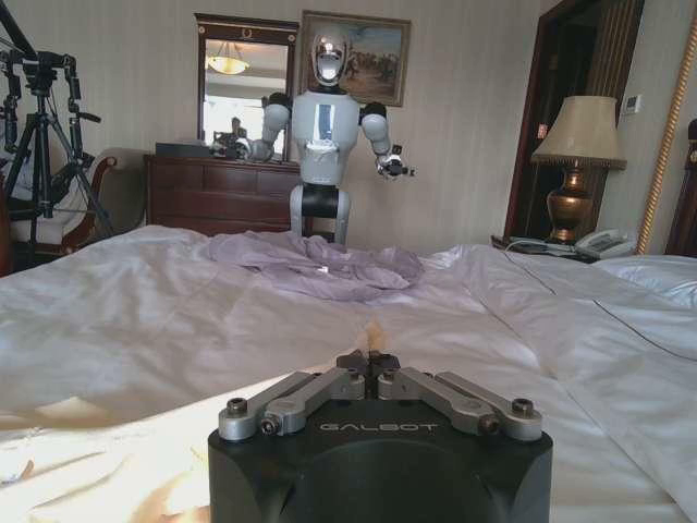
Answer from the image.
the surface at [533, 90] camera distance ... 3.17 m
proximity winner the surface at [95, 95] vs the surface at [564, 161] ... the surface at [564, 161]
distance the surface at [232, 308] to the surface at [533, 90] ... 3.18 m
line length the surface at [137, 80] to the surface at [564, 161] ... 2.98 m
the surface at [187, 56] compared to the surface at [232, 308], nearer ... the surface at [232, 308]
